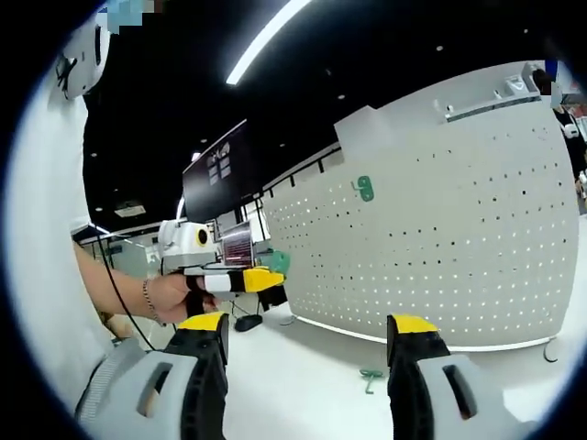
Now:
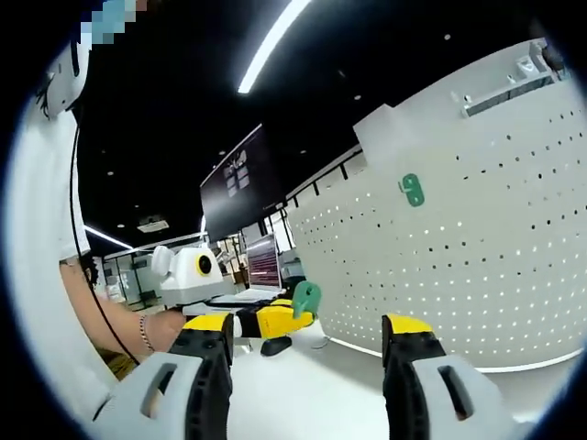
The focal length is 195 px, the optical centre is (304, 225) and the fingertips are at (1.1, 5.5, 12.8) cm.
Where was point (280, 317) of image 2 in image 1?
[260, 275]
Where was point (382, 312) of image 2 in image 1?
[346, 290]
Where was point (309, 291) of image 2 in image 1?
[279, 259]
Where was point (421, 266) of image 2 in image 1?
[382, 249]
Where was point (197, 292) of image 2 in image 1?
[196, 258]
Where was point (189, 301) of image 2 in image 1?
[189, 264]
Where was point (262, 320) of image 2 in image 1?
[247, 277]
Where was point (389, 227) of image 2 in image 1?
[353, 216]
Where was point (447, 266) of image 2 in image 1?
[405, 250]
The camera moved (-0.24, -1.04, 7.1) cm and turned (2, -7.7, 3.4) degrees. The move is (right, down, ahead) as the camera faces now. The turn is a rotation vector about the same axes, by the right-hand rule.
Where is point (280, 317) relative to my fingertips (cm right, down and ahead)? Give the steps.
Match in image 1: (260, 275)
Lens distortion: too large to triangulate
Depth by eye ~ 16.3 cm
Right of the camera ~ -2.2 cm
Down from the camera ~ 8.4 cm
From the fingertips = (right, down, depth) - fingertips = (-2.2, 8.4, 16.3) - (1.1, 5.5, 12.8) = (-3.3, 2.9, 3.5) cm
Between the fingers? no
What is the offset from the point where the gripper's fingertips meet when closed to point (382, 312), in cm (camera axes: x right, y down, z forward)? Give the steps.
Match in image 1: (346, 290)
Lens distortion: too large to triangulate
Depth by eye ~ 31.4 cm
Right of the camera ~ 14.3 cm
Down from the camera ~ 16.0 cm
From the fingertips = (right, down, depth) - fingertips = (14.3, 16.0, 31.4) - (1.1, 5.5, 12.8) = (13.2, 10.5, 18.6) cm
Between the fingers? no
